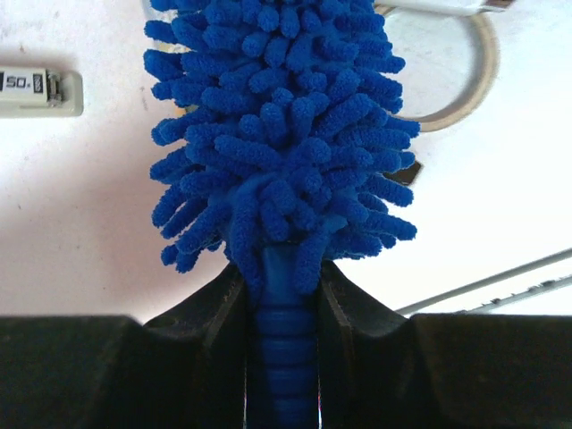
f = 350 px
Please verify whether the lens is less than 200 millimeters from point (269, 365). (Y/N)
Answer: Y.
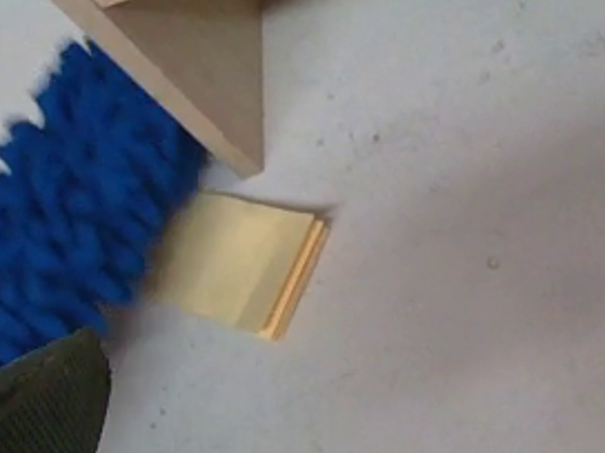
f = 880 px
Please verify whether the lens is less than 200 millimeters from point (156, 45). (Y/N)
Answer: N.
